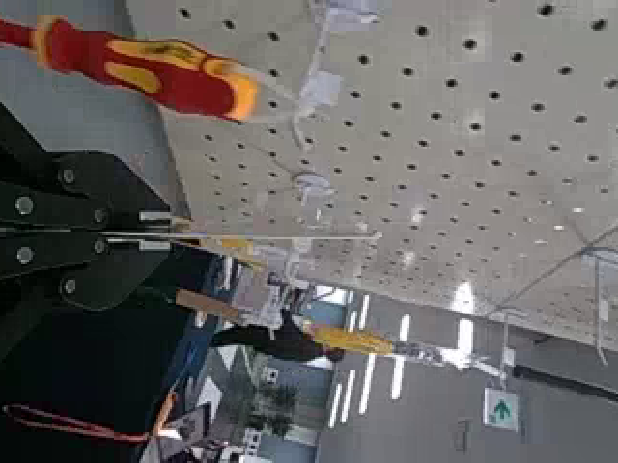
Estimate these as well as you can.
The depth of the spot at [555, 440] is 205.7 centimeters.
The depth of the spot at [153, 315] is 161.6 centimeters.
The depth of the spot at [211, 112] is 20.3 centimeters.
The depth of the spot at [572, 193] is 31.5 centimeters.
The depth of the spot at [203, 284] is 175.0 centimeters.
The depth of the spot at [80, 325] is 157.2 centimeters.
